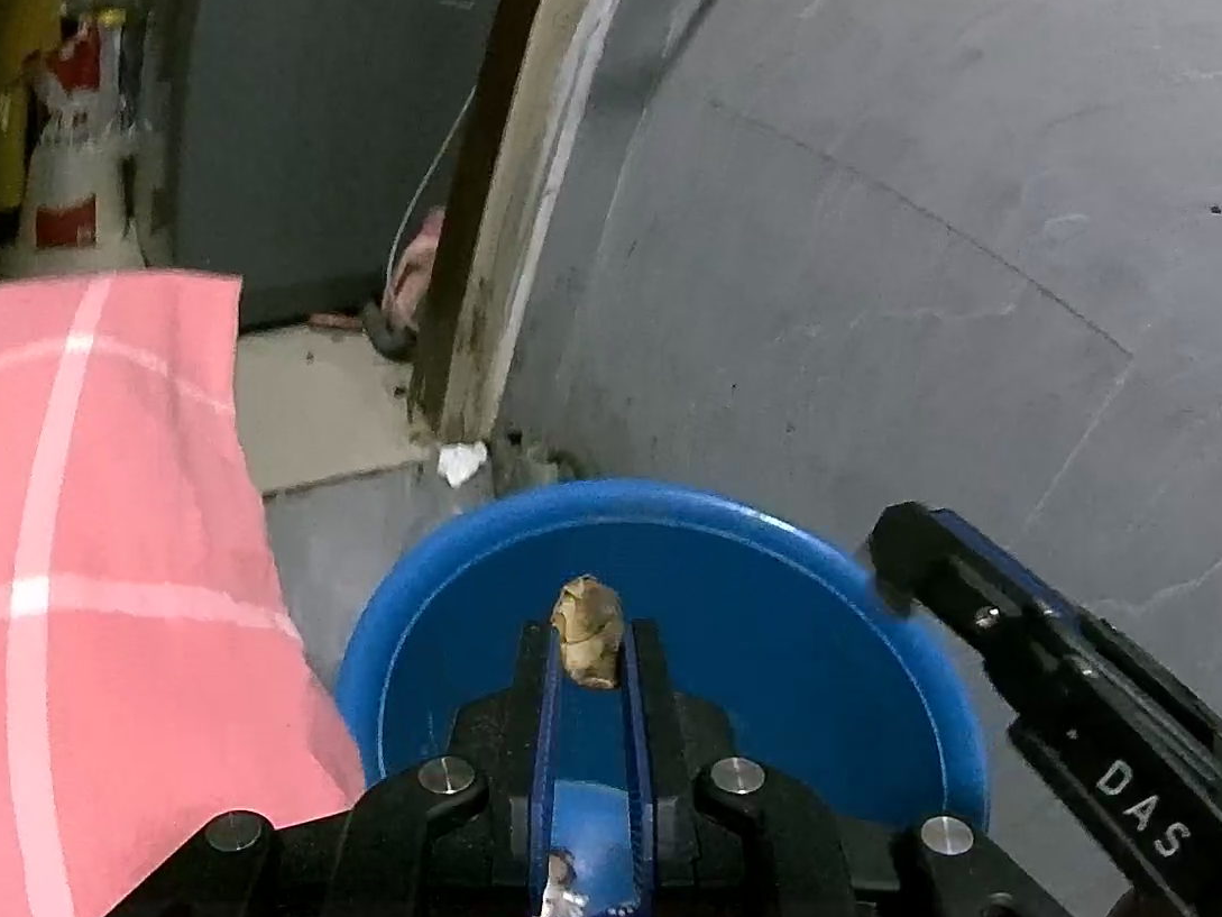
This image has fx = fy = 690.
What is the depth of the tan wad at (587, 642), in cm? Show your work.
Real size ≈ 2.2 cm
Endpoints: (587, 575), (587, 688)
Apparent size = 688 − 575 = 113 px
Distance from the camera = focal length × real size ÷ apparent size = 690 × 2.2 ÷ 113 = 13.4 cm
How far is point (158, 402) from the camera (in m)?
0.176
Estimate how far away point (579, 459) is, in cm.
97.2
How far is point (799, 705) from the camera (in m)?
0.340
